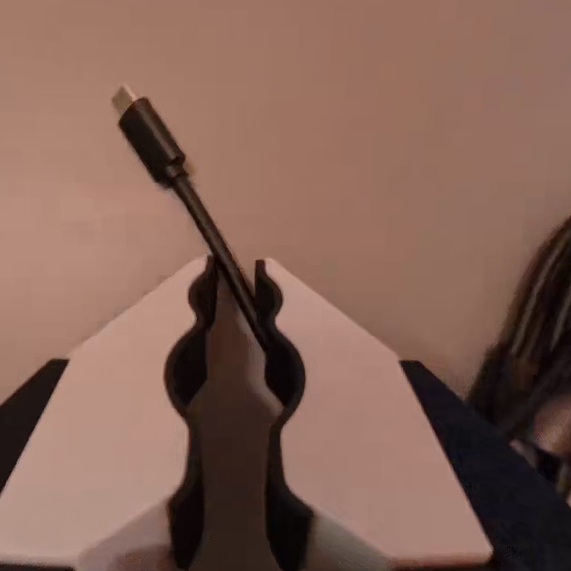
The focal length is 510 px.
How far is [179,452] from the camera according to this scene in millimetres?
75

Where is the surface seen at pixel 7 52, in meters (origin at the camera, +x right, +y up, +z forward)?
(-0.083, 0.068, 0.149)

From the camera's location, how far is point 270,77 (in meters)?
0.161

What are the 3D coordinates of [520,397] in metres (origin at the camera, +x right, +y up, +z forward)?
(0.065, -0.033, 0.152)

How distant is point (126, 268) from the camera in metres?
0.151

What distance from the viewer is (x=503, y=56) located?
17.2 cm

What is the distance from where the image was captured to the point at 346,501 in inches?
2.75

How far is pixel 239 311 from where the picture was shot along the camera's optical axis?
15.6 cm

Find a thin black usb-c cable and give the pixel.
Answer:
(209, 222)

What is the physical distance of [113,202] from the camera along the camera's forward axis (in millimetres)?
152

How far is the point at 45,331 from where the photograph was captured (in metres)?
0.147
